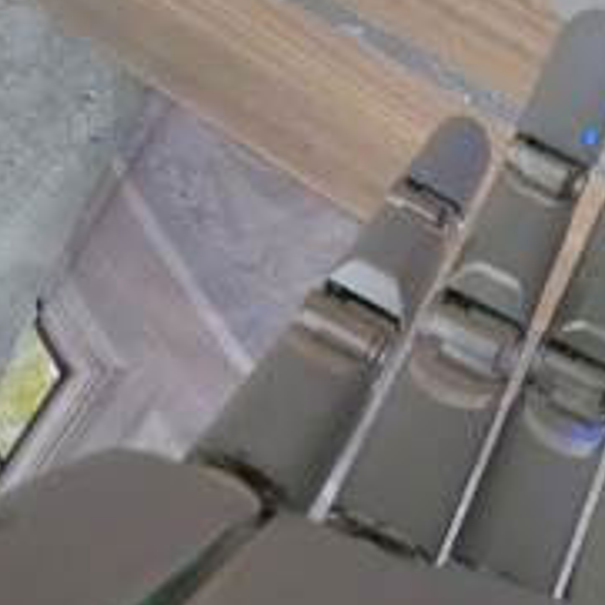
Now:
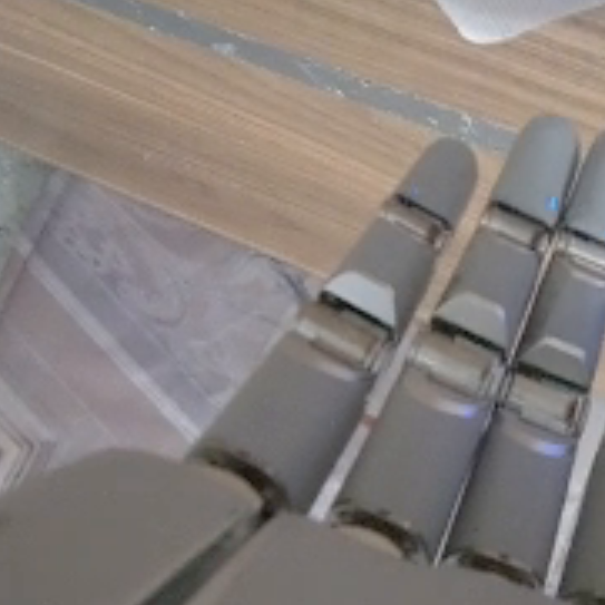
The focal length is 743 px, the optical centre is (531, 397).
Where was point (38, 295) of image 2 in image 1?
[125, 218]
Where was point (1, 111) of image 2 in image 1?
[111, 31]
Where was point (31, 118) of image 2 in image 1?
[140, 43]
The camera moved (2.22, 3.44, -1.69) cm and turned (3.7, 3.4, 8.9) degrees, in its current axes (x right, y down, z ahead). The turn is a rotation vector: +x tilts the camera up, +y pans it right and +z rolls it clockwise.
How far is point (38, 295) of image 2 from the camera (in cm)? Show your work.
In image 1: (125, 218)
Lens distortion: small, but non-square pixels can throw off triangulation
Depth ≈ 57.0 cm
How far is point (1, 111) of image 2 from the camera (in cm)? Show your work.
In image 1: (111, 31)
Lens distortion: small, but non-square pixels can throw off triangulation
Depth ≈ 51.5 cm
